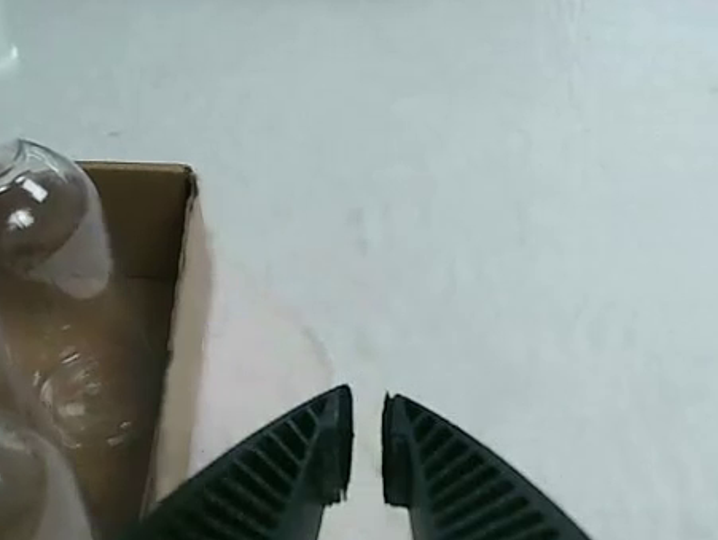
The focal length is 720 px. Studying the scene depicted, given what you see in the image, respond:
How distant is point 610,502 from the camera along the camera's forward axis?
0.224 metres

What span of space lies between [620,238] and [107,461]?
0.711ft

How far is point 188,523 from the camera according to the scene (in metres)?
0.097

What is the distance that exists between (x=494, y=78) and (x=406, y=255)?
0.438 feet

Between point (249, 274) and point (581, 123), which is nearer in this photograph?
point (249, 274)

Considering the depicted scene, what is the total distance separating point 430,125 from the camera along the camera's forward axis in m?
0.346

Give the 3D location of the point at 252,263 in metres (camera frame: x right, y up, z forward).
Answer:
(-0.042, 0.002, 0.284)

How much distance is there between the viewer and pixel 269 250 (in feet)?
0.947

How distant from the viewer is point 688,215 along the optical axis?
1.024 ft

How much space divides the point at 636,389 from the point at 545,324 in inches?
1.58

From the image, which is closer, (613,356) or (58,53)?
(613,356)

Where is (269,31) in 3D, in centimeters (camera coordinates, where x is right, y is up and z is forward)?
(-4.7, 12.7, 39.1)

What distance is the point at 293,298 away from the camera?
27.3cm

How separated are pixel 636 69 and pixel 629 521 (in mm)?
256

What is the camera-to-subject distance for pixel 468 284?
281 mm

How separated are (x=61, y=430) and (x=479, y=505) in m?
0.174

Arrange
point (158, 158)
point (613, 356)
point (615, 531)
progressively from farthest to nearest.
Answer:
1. point (158, 158)
2. point (613, 356)
3. point (615, 531)

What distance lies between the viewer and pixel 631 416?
24.5 centimetres

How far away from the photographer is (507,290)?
28.0 cm

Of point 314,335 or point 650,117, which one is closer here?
point 314,335

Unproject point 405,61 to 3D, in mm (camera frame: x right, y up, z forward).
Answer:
(24, 109, 379)

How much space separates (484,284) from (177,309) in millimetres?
127

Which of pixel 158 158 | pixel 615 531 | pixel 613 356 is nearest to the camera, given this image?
pixel 615 531
